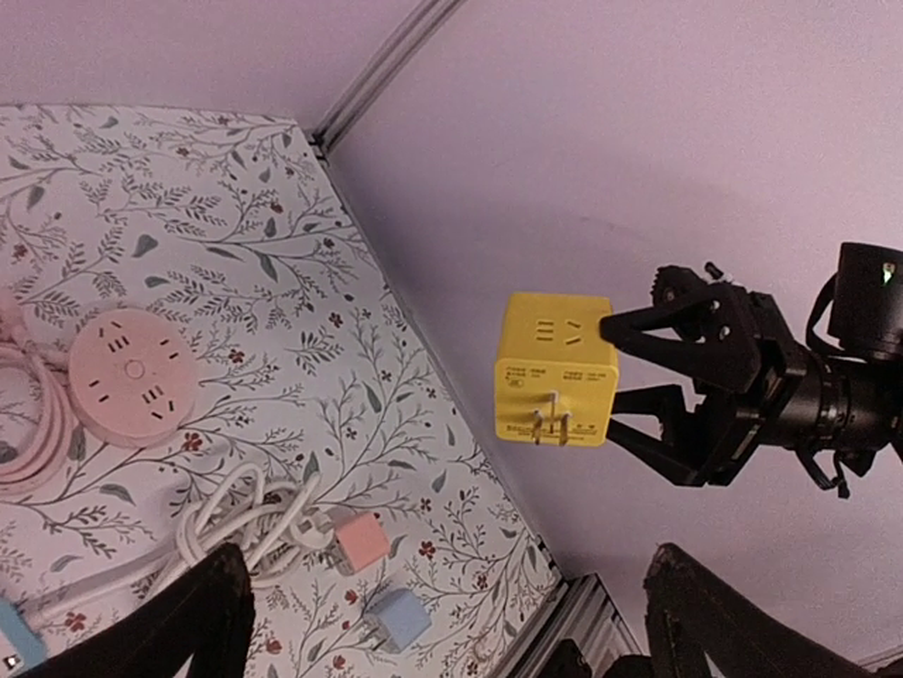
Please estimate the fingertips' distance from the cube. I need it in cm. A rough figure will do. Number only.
14
